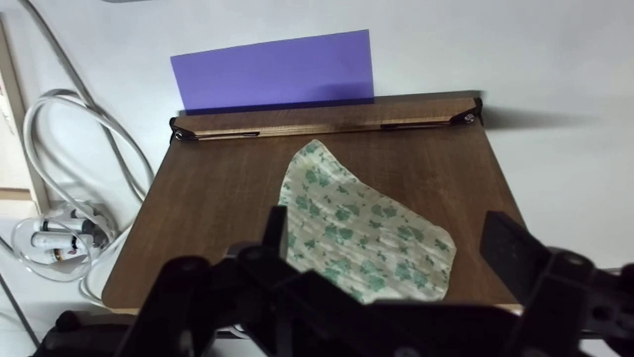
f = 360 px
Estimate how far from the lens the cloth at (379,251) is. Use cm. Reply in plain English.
Relative to the camera, the cloth at (379,251) sits at a depth of 32 centimeters.

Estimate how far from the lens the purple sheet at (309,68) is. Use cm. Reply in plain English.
Relative to the camera, the purple sheet at (309,68) sits at a depth of 47 centimeters.

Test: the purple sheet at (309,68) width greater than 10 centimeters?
No.

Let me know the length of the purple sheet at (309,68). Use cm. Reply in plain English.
The physical length of the purple sheet at (309,68) comes to roughly 26 centimeters.

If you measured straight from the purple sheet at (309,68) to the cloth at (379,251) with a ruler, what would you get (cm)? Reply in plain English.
The 3D distance between the purple sheet at (309,68) and the cloth at (379,251) comes to 26 centimeters.

